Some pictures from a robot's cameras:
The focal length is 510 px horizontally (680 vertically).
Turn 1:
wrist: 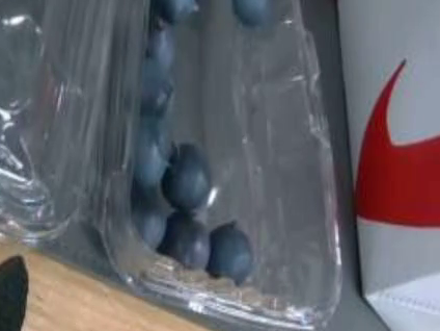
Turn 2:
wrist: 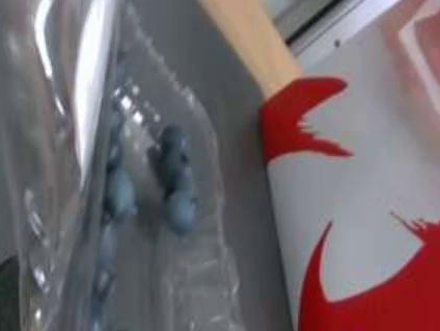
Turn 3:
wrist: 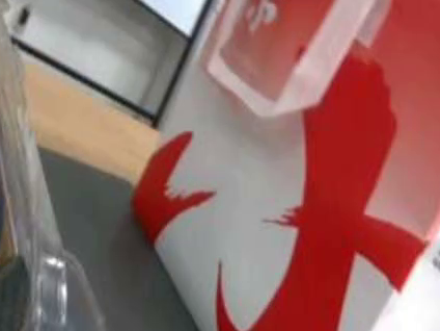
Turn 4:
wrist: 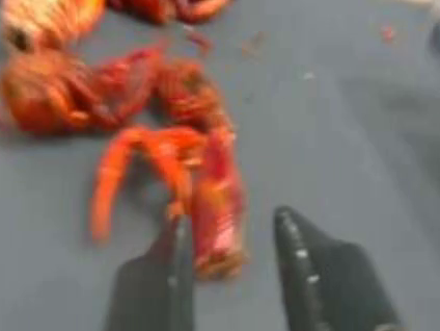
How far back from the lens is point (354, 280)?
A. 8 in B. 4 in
B.

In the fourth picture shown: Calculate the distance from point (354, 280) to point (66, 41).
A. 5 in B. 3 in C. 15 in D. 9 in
D.

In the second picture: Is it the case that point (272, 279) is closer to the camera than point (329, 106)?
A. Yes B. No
A.

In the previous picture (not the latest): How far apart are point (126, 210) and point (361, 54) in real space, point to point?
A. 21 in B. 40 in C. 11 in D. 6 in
C.

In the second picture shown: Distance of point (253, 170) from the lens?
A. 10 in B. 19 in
B.

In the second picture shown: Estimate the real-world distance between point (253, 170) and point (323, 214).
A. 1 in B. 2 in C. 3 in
C.

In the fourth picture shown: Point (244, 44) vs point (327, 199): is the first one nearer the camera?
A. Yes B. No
B.

